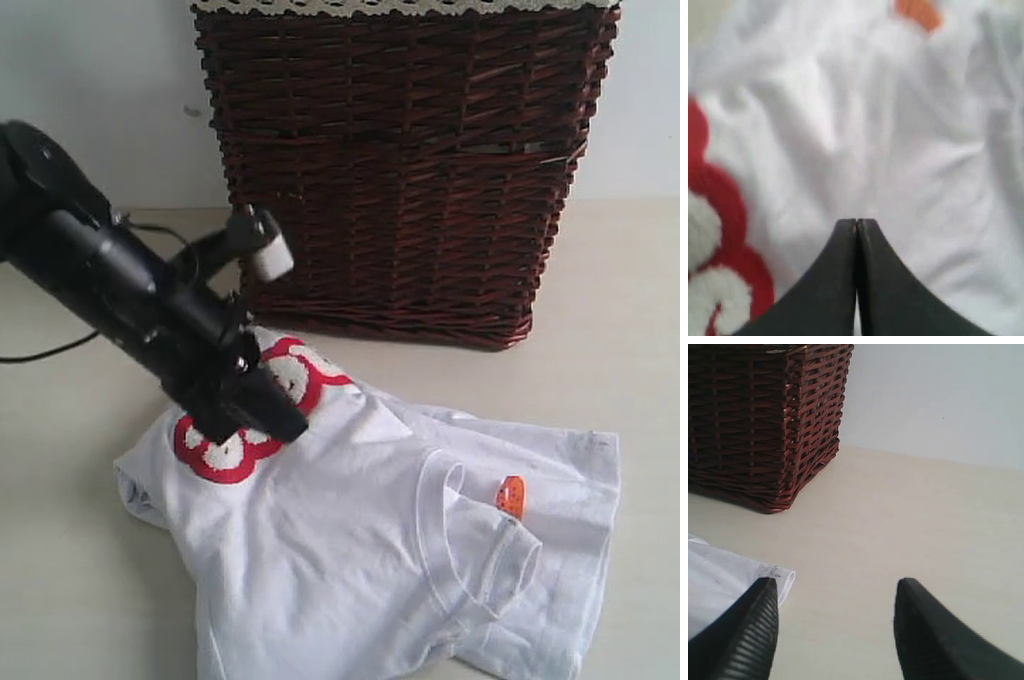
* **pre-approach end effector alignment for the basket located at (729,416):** Left 4.6 inches, up 0.9 inches.
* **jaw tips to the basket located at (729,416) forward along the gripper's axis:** 12.5 inches.
